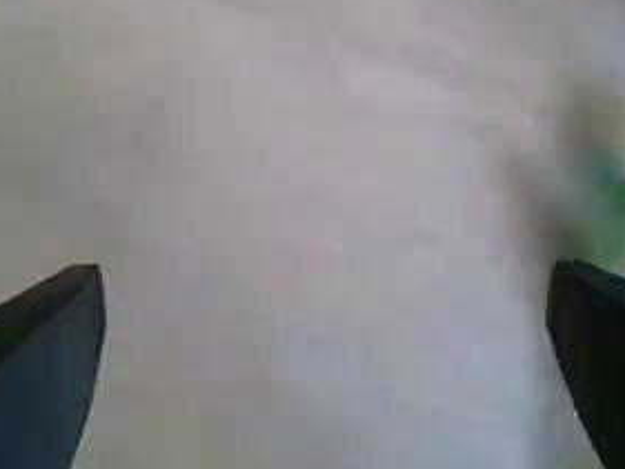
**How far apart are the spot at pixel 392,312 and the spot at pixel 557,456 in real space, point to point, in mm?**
Close to 118mm.

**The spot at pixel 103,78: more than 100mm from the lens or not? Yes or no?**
Yes

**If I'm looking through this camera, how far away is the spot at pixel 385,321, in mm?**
About 297mm from the camera.

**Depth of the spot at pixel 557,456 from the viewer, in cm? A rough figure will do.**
Roughly 35cm from the viewpoint.

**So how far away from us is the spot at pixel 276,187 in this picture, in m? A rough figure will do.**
The depth is 0.27m.

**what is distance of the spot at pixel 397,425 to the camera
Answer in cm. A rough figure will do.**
It's about 31cm away.

